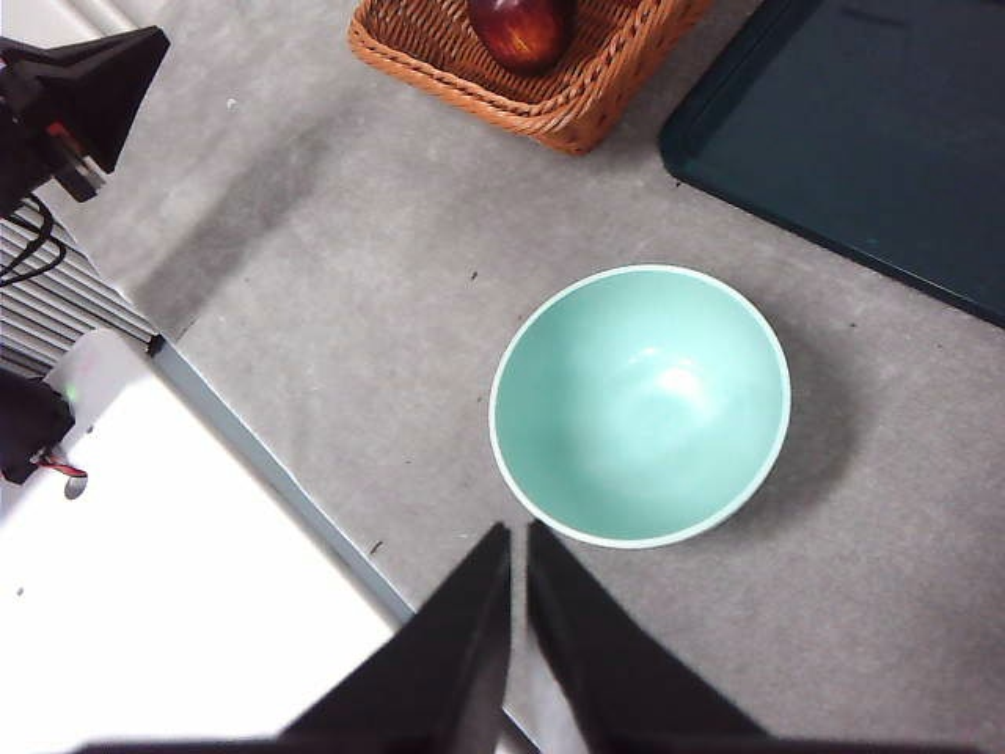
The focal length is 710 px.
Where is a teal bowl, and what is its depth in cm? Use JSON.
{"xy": [639, 406], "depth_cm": 33.6}
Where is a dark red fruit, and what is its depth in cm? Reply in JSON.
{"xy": [518, 29], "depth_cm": 39.7}
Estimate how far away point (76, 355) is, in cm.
51.0
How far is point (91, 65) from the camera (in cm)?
35.6
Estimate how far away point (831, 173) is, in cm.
34.3
